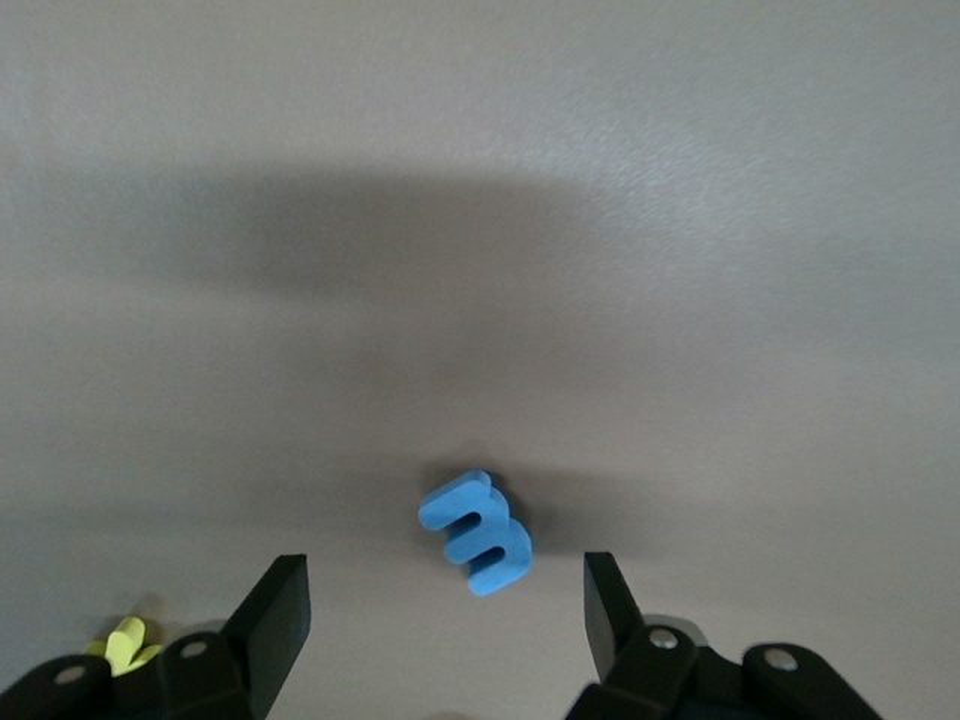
Report the horizontal and vertical correction that brings the gripper in line with the curled blue foam letter seen at (x=485, y=539). Give it in mm. 12 millimeters to the right, then 4 millimeters up
From the camera, how far is the curled blue foam letter seen at (x=485, y=539), in mm? 178 millimeters
